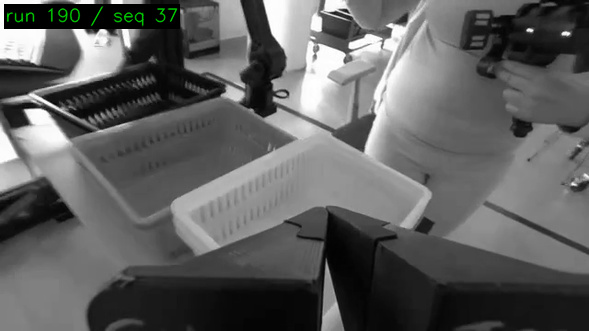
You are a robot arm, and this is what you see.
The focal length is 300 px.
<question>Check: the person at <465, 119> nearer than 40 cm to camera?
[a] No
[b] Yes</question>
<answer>[a]</answer>
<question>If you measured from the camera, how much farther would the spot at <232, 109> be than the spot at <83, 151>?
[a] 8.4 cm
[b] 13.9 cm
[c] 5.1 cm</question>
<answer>[a]</answer>
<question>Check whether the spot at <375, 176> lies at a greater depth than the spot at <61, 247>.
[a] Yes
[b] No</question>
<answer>[b]</answer>
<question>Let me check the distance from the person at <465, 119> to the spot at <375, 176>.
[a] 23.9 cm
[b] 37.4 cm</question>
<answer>[b]</answer>
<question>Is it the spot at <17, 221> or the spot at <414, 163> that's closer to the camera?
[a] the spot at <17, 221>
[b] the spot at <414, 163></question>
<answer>[a]</answer>
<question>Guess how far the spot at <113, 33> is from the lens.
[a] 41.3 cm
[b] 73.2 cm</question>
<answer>[b]</answer>
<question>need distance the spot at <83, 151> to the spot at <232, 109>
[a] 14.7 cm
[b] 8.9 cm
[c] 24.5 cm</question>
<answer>[a]</answer>
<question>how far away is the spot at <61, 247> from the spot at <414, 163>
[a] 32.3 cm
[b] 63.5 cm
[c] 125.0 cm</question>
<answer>[b]</answer>
